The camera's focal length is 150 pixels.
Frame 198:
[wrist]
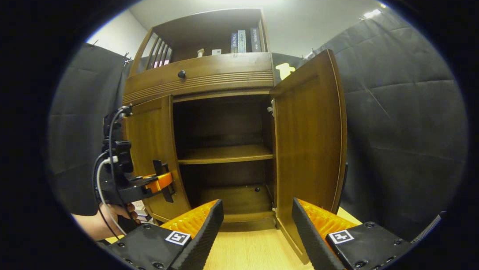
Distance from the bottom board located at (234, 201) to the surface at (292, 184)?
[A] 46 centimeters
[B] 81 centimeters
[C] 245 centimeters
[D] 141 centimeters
[A]
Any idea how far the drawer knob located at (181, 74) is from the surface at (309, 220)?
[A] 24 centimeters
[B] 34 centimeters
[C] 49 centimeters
[C]
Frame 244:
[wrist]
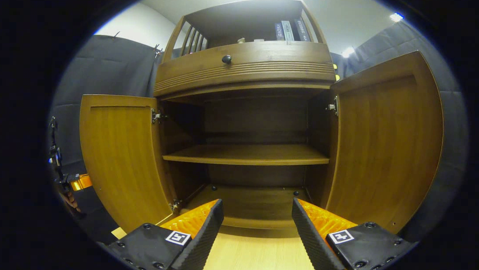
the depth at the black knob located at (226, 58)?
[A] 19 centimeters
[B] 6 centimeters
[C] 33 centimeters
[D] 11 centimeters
[C]
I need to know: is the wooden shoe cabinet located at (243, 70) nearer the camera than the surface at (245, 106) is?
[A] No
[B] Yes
[B]
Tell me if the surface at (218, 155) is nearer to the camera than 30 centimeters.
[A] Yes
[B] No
[B]
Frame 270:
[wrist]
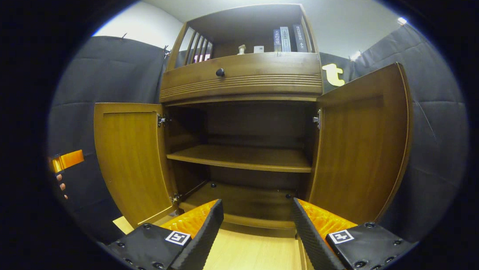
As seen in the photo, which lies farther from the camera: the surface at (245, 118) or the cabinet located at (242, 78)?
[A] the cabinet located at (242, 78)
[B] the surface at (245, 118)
[B]
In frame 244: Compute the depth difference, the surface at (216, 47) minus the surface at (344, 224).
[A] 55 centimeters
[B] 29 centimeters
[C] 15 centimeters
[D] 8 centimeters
[B]
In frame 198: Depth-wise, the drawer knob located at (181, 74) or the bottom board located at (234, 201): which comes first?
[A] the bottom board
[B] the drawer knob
[B]
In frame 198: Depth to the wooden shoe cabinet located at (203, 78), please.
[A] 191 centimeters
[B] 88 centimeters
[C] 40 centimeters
[C]
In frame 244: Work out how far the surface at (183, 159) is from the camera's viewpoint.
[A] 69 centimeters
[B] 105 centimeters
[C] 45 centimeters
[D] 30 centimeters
[C]
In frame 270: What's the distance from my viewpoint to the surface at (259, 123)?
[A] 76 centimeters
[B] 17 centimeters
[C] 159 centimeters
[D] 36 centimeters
[A]
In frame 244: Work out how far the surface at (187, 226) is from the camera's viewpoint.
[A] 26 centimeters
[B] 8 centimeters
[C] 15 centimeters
[B]
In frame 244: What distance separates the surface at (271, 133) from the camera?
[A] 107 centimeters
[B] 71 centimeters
[B]
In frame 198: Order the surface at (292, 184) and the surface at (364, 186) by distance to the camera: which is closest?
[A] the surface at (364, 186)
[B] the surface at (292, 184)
[B]
